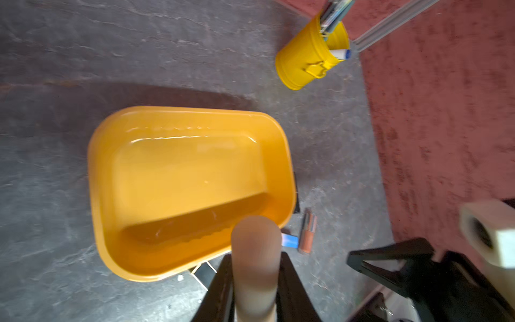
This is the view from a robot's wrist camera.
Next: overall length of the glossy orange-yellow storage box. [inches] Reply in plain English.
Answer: About 9.6 inches.
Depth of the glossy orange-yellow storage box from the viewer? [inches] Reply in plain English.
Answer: Its depth is about 10.3 inches.
